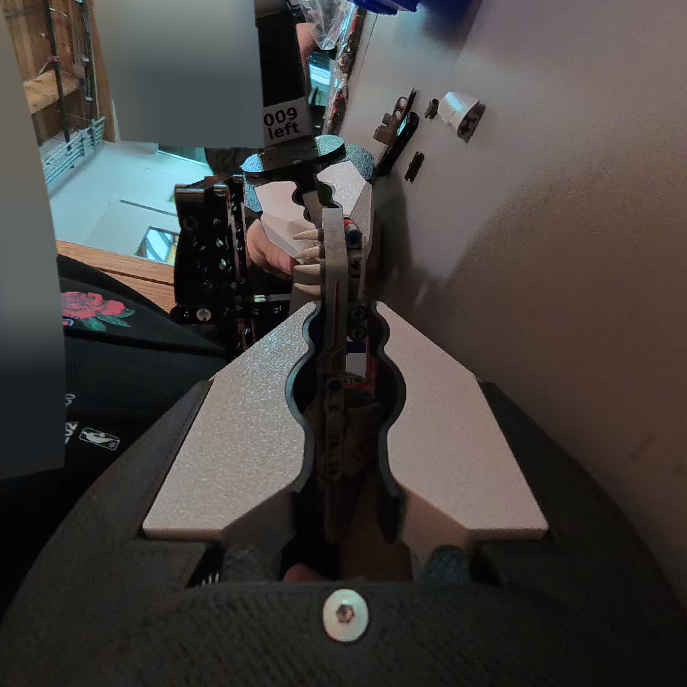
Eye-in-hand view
3D distance between pixel (602, 581) and pixel (575, 19) - 0.150 m
range to pixel (602, 581) - 0.057 m
viewer distance to pixel (615, 384) - 0.083 m
pixel (365, 495) range from camera - 0.203 m
viewer distance to pixel (489, 246) - 0.139 m
point-to-point distance pixel (430, 380)–pixel (365, 495) - 0.129 m
pixel (430, 380) observed depth - 0.094 m
camera depth of pixel (91, 382) - 0.253 m
